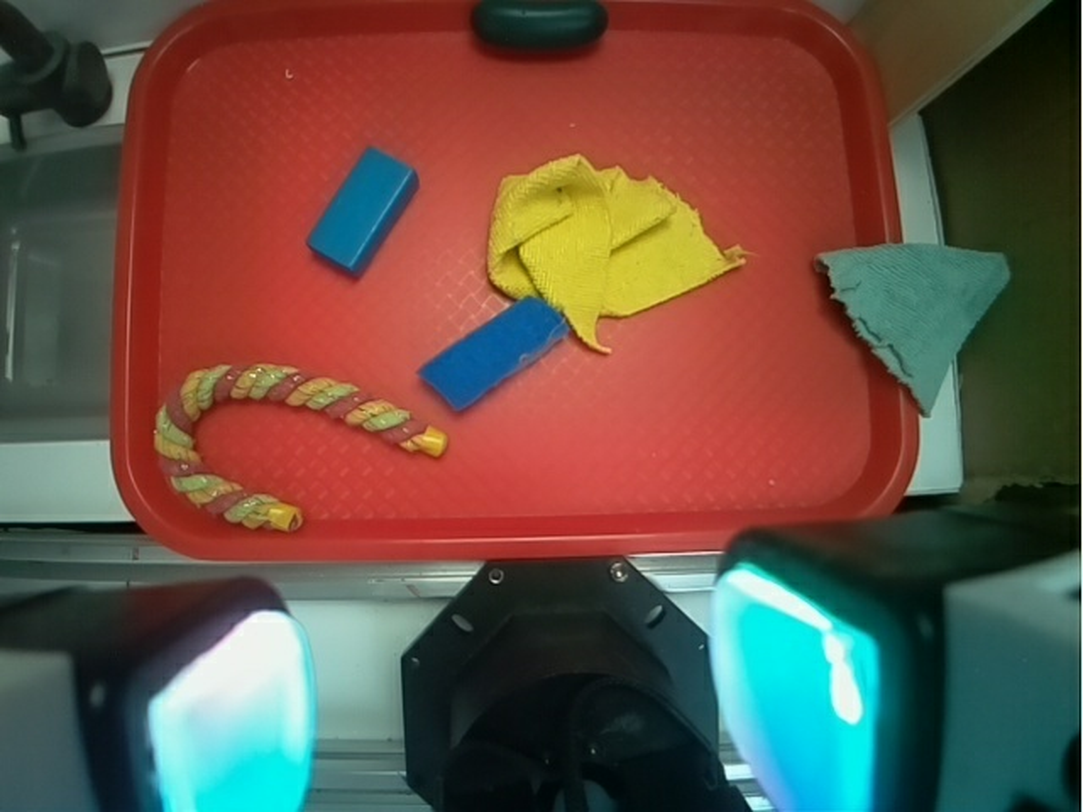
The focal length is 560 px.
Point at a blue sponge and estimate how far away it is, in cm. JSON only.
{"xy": [493, 354], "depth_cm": 26.9}
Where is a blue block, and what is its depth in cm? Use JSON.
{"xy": [364, 207], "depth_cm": 27.7}
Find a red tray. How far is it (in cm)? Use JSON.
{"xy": [745, 459], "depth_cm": 28.7}
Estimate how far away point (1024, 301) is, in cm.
25.2
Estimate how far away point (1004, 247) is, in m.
0.262
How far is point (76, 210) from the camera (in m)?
0.289
